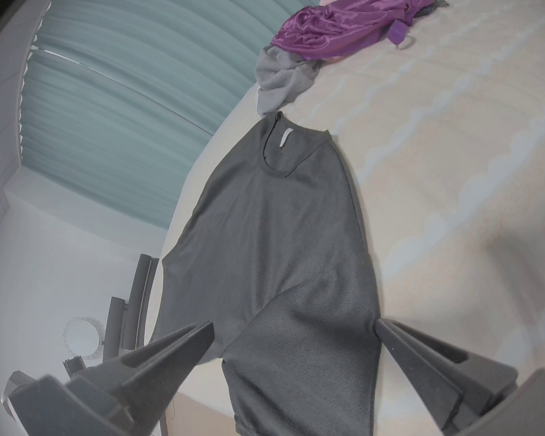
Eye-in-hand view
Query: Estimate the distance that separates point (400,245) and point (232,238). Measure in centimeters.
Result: 20.7 cm
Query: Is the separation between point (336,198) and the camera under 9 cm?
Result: no
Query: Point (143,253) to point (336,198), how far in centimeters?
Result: 262.2 cm
